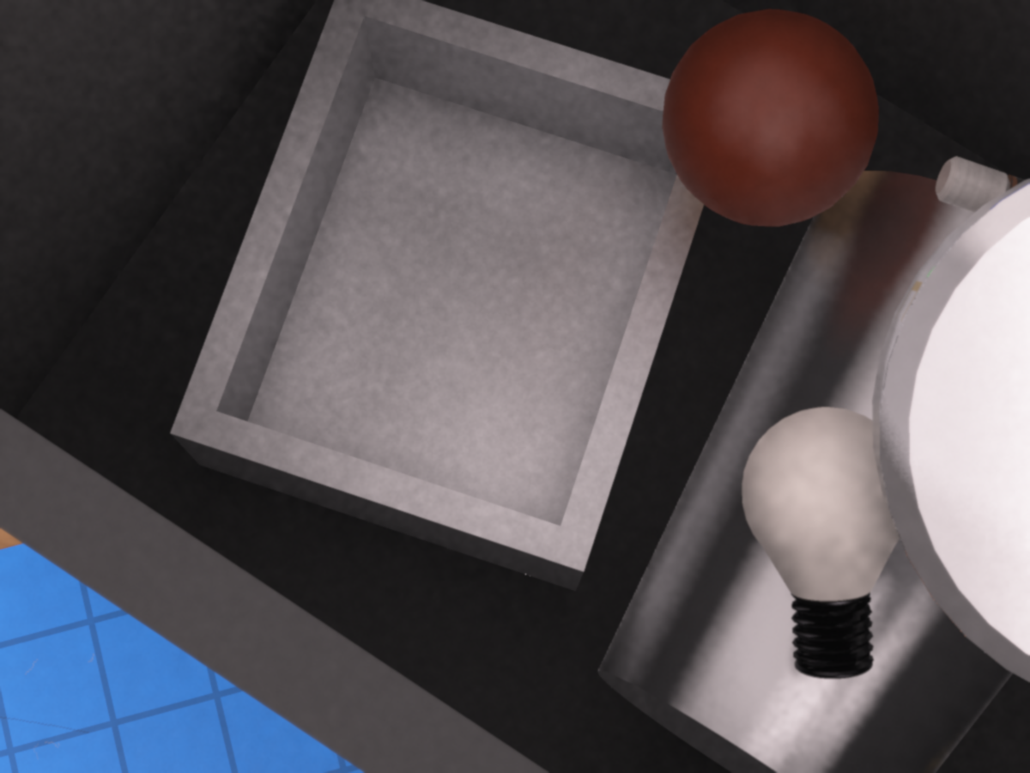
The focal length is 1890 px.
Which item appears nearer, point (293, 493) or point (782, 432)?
point (782, 432)

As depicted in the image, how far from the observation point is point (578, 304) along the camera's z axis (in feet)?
1.392

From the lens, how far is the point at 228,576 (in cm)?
24.7

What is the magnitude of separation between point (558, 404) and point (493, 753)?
7.18 inches

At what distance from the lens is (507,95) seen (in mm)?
418

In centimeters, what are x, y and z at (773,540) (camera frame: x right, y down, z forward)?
(4.3, 2.6, 31.6)

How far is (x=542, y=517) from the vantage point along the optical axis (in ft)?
1.359

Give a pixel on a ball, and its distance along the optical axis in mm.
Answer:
[770, 118], 332 mm

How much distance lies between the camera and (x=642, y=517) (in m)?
0.418

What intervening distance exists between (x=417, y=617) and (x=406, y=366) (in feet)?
0.183

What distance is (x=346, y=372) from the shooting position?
1.380ft

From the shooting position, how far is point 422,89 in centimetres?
43.2

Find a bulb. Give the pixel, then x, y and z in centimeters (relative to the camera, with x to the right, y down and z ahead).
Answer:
(822,532), at (5.0, 2.4, 31.0)

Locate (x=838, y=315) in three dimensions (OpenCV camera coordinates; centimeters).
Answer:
(6.0, -1.3, 35.3)

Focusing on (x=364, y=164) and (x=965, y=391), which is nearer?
(x=965, y=391)

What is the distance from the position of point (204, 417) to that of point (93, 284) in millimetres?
54

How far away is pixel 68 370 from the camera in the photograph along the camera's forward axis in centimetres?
42.3

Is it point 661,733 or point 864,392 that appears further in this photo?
point 661,733

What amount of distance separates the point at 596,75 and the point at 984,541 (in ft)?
0.518
